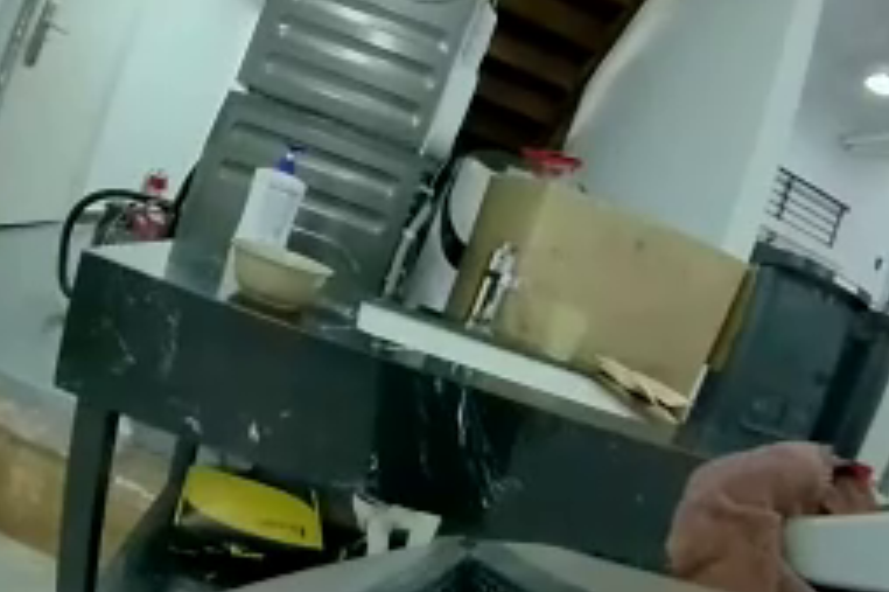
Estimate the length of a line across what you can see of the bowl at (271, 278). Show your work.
Actual size ≈ 9.3 cm
Edge pixels: (233, 263), (316, 290)
Size in pixels = √((316 - 233)² + (290 - 263)²) = 87 px
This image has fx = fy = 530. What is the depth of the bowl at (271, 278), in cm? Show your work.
Depth = focal length × actual size / size in pixels = 530 × 9.3 / 87 = 56.7 cm
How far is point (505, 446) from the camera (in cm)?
54.4
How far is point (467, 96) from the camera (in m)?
1.280
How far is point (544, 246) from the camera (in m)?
1.050
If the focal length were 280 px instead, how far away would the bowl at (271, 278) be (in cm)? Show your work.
Depth = focal length × actual size / size in pixels = 280 × 9.3 / 87 = 29.9 cm
